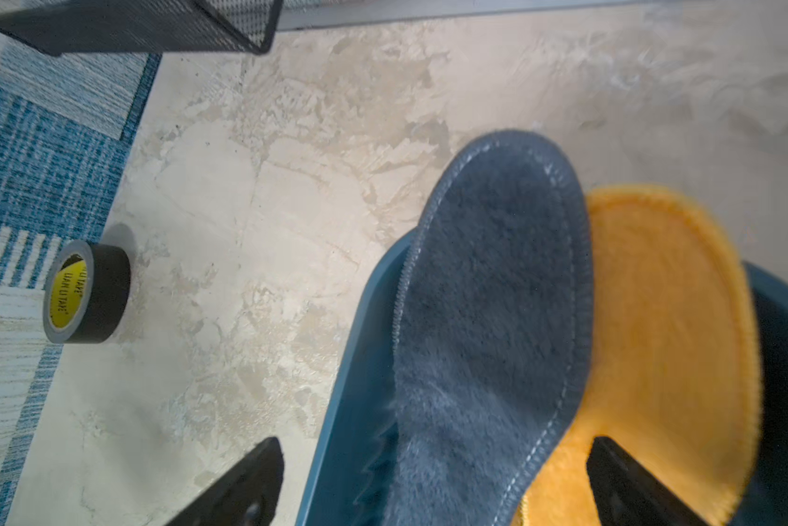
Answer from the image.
### After a vertical cut through the gripper's center, which piece, left or right, should I keep to get rid of the orange-yellow insole @ column 665, row 317?
left

### Would telling the robot to swing its gripper leftward in the camera frame send it away from it or toward it, with respect to the orange-yellow insole @ column 665, row 317?
away from it

